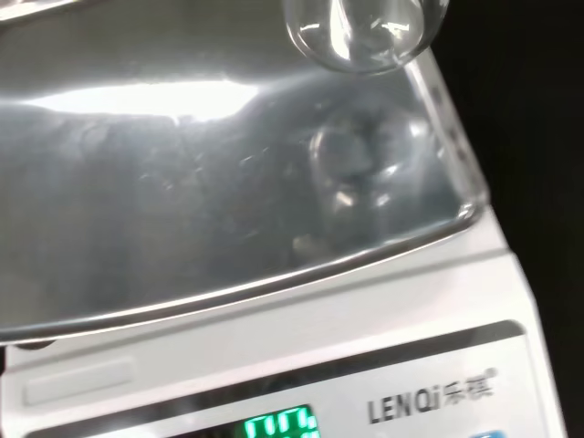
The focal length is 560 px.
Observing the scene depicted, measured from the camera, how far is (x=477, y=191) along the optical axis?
198 mm

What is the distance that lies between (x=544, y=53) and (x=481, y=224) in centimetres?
9.3

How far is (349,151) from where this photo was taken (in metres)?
0.21

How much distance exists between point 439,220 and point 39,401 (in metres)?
0.15

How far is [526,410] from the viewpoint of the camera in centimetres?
18.4

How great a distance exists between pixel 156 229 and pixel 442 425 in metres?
0.12

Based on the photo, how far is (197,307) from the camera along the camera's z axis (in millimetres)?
192

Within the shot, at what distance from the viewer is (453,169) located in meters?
0.20

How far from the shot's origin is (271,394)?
0.19 metres

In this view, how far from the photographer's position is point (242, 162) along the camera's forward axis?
0.21 meters

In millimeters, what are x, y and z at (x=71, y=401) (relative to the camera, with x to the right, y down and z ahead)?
(-77, 63, 196)

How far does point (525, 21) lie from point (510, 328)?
0.14 meters

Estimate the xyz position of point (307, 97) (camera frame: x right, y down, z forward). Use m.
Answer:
(0.005, -0.048, 0.219)

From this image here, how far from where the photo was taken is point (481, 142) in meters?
0.24

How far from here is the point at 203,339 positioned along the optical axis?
19.9 cm

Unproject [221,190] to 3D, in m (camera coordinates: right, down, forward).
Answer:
(-0.028, -0.011, 0.209)

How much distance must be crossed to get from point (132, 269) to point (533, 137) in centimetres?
16.9

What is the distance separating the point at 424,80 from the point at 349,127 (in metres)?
0.03
